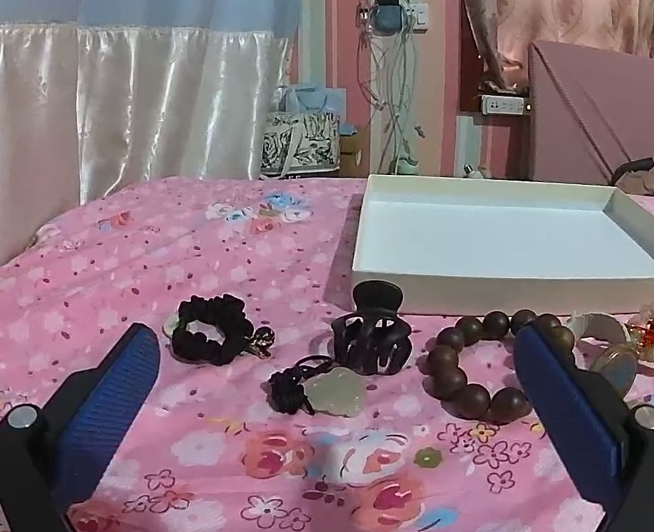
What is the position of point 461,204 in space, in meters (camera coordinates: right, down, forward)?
(0.162, -0.072, 0.498)

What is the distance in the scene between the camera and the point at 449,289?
29.4 cm

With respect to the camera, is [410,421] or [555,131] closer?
[410,421]

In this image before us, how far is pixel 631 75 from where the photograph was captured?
109.1 cm

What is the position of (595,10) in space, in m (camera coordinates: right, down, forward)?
(0.908, -0.816, 1.051)

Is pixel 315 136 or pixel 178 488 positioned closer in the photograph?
pixel 178 488

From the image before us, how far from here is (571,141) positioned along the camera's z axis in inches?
46.12

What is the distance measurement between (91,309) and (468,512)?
27.2 cm

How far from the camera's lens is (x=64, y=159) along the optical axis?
0.440 m

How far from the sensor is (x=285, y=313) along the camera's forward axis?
1.022ft

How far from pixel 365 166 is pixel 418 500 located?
1.292m

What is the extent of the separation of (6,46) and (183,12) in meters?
0.374

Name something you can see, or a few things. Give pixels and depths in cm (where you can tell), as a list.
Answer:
- bedspread [265, 516]: 16.4 cm
- wooden bead bracelet [468, 369]
- white tray [517, 282]: 28.4 cm
- black scrunchie [205, 329]

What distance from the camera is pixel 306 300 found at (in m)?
0.329

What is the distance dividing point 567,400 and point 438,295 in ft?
0.729

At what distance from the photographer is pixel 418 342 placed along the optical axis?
0.279m

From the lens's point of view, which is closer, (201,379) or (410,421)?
(410,421)

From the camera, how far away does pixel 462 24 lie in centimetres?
117.4
